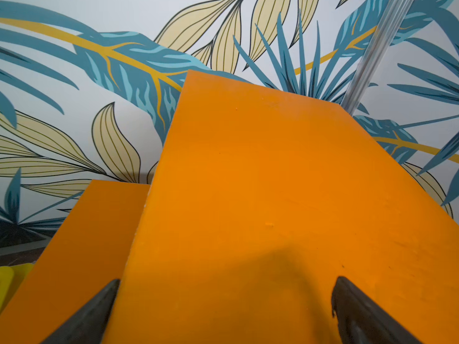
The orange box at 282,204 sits 0.066 m from the gripper's fingertips.
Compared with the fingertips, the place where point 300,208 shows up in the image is higher.
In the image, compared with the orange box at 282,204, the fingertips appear lower.
